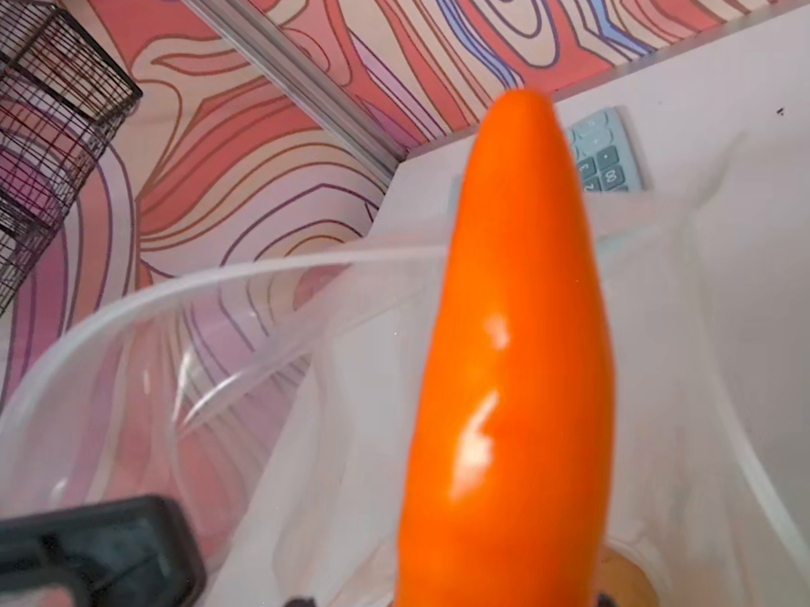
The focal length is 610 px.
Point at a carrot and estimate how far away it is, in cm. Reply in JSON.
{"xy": [506, 396], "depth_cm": 6.6}
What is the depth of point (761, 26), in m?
0.42
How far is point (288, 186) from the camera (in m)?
0.71
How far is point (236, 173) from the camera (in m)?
0.67
